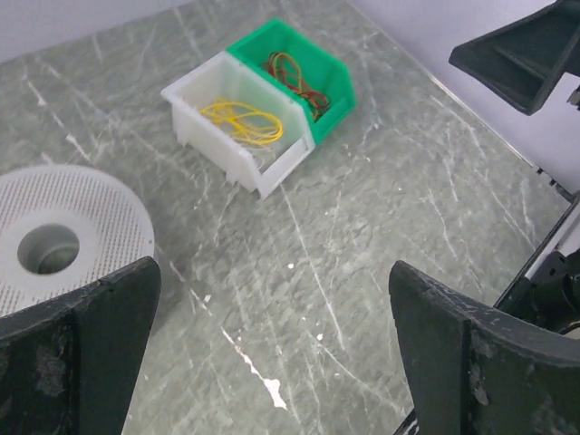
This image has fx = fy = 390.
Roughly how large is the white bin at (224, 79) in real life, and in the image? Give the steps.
Real span ≈ 18.8 cm
Opposite edges: (181, 78), (295, 167)
Span in pixels = √((295 - 181)² + (167 - 78)²) = 145 px
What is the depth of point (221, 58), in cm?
54.0
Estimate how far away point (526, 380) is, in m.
0.06
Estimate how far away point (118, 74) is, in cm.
58.4
